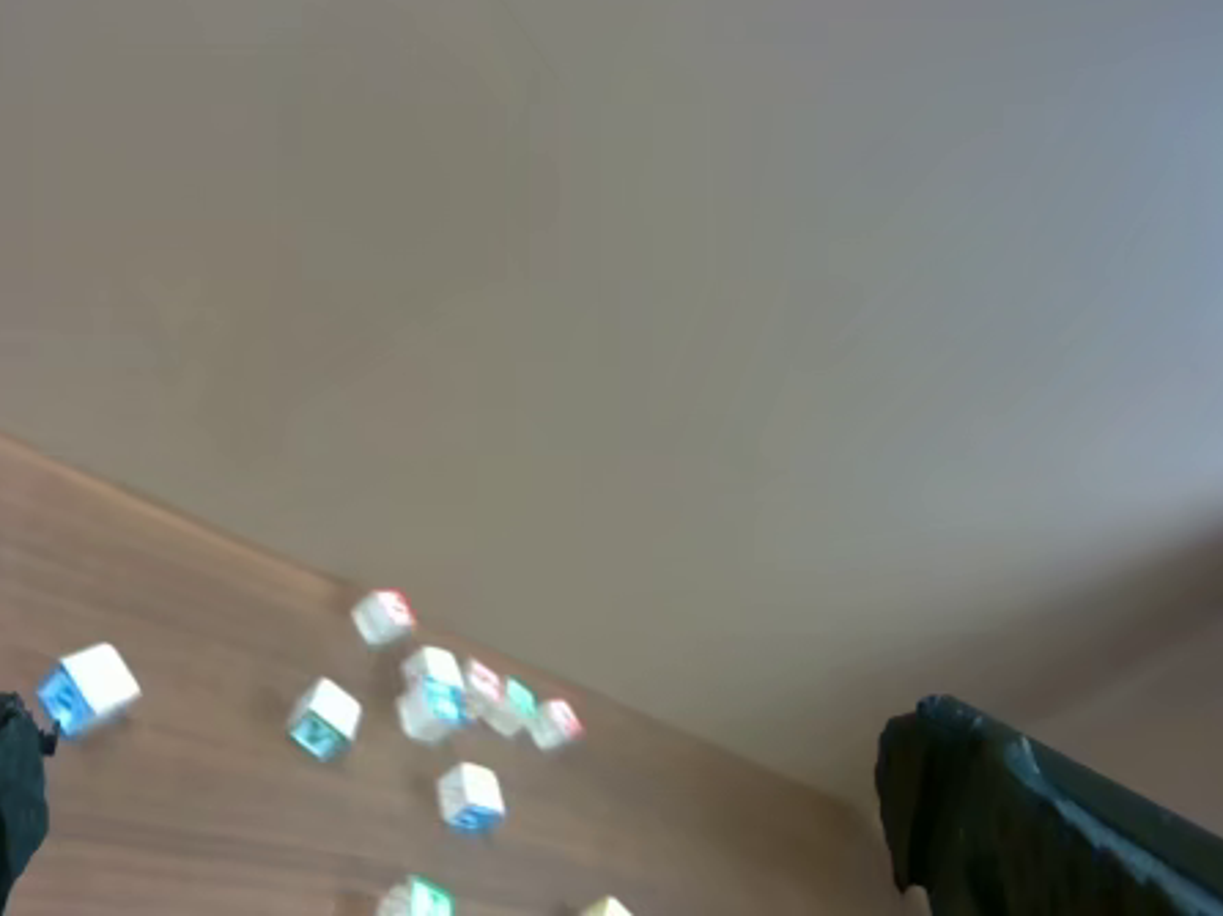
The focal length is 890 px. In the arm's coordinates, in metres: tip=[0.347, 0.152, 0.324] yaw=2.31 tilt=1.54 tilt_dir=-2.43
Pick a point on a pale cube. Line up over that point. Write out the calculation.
Pale cube: at (89, 687)
Where the gripper would land: below the picture
Error right in the picture ≈ 0.016 m
Error up in the picture ≈ 0.255 m
Picture right, in the arm's axes = (cos(yaw), sin(yaw)) = (cos(2.31), sin(2.31)) = (-0.674, 0.739)
Picture up, in the arm's axes = (-sin(yaw), cos(yaw)) = (-0.739, -0.674)
Move = error right × picture right + error up × picture up = 0.016 × (-0.674, 0.739) + 0.255 × (-0.739, -0.674) = (-0.199, -0.160) m
Target = tip + move = (0.347, 0.152) + (-0.199, -0.160) = (0.148, -0.008) m
Distance to move = √((-0.199)² + (-0.160)²) = 0.255 m
Lined up to begin with (within 0.02 m)? 0.255 ≥ 0.02, so no
